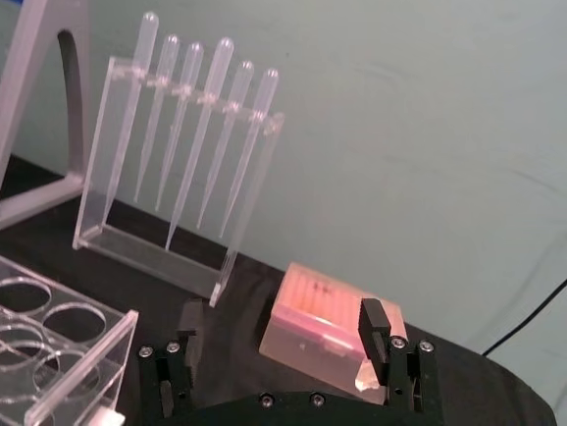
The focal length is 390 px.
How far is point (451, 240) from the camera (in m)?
0.706
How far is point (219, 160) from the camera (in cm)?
35.7
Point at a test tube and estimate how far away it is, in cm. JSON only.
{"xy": [224, 52], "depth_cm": 32.2}
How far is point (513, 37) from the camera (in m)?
0.594
